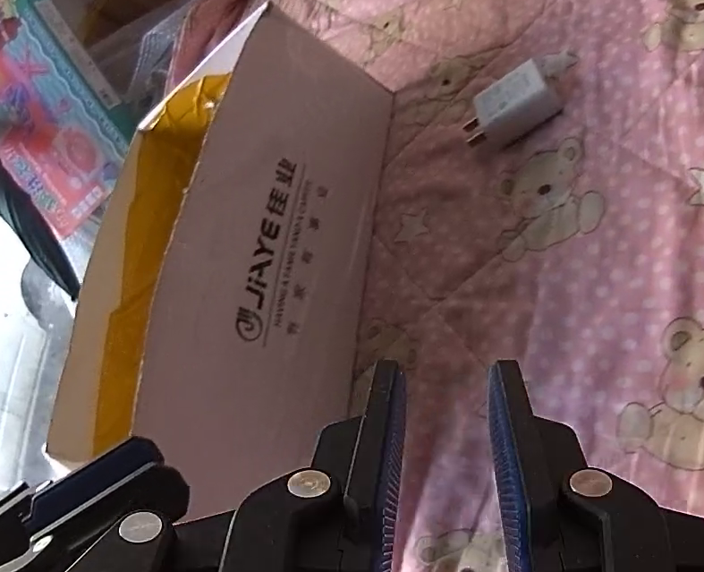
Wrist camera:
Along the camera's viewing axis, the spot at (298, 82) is 32.2 centimetres out.
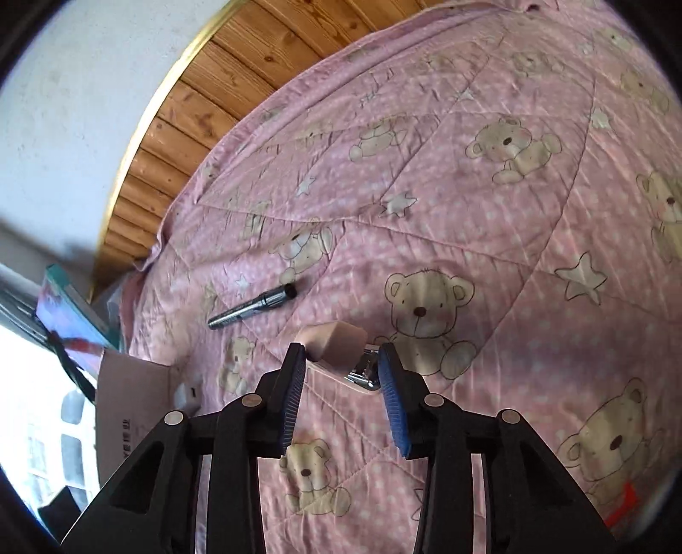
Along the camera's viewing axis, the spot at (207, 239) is 39.6 centimetres out.
